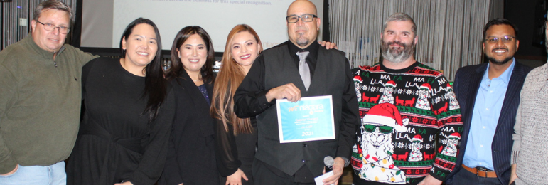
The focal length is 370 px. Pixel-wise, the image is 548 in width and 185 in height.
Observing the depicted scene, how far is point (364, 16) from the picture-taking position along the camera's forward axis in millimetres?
5929

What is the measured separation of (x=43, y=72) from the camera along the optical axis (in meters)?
2.19

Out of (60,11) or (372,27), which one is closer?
(60,11)

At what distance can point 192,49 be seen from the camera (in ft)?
8.09

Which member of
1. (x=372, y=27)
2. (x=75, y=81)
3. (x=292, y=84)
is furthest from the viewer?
(x=372, y=27)

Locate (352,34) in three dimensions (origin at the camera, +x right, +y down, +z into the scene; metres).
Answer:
(1.29, -0.95, 5.92)

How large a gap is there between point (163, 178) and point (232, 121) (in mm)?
580

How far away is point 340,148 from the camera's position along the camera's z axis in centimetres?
212

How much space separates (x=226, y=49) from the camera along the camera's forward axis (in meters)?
2.47

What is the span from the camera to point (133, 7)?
18.4 ft

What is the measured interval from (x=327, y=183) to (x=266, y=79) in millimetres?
680

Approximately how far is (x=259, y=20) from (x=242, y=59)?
3.28 meters

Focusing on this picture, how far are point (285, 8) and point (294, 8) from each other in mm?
3547

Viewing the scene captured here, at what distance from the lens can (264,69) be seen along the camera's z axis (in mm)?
2161

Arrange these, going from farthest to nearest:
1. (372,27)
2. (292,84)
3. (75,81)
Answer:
(372,27), (75,81), (292,84)

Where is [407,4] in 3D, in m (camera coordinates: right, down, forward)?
(2.23, -1.46, 5.97)

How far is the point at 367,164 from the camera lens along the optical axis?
2206mm

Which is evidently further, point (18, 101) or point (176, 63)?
point (176, 63)

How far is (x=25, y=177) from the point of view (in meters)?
2.18

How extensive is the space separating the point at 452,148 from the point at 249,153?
48.0 inches

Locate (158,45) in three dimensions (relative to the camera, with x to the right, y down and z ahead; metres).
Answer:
(-0.70, -0.29, 2.29)

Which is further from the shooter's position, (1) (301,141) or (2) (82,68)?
(2) (82,68)

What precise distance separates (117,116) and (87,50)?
13.7 feet
